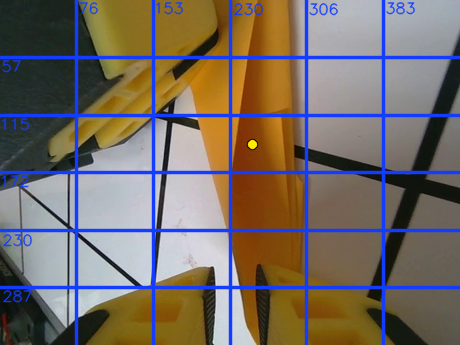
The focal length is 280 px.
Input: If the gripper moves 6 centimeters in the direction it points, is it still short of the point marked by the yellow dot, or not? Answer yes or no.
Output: no
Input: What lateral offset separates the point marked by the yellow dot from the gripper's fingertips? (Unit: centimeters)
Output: right 0.6
